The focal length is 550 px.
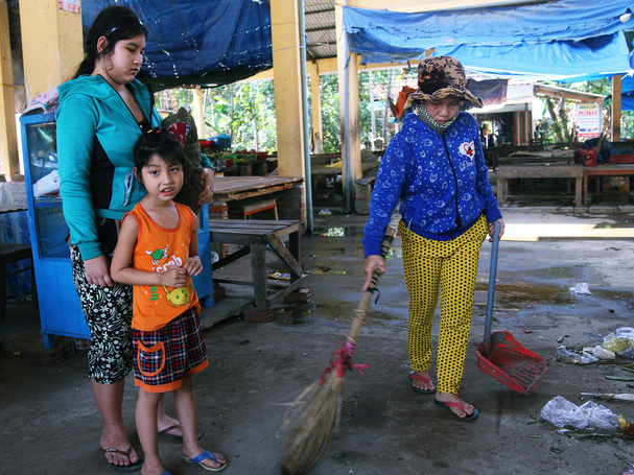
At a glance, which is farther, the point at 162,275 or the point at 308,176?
the point at 308,176

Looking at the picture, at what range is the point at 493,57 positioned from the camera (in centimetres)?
903

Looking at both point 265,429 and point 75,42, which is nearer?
point 265,429

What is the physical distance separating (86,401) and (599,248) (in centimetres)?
605

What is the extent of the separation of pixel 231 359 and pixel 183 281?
63.6 inches

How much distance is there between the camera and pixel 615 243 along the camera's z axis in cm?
696

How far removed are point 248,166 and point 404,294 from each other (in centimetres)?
753

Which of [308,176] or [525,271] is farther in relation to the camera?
[308,176]

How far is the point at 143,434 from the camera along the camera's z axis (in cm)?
222

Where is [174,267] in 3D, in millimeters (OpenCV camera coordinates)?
(-580, 124, 2218)

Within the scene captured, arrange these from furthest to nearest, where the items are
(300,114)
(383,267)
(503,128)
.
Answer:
(503,128)
(300,114)
(383,267)

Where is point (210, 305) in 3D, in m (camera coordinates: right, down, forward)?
(-0.87, 0.55, 4.43)

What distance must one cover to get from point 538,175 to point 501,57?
253 centimetres

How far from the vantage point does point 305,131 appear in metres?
8.39

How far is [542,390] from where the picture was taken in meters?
3.08

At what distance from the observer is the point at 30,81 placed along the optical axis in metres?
4.60

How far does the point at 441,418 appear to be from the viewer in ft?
9.25

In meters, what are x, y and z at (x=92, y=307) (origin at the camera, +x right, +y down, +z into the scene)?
(-0.97, 0.30, 2.34)

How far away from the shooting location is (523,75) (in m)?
8.78

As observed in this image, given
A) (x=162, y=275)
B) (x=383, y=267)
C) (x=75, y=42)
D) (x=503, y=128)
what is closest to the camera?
(x=162, y=275)

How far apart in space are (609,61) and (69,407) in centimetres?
894

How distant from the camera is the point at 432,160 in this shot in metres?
2.70

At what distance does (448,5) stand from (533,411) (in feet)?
28.3
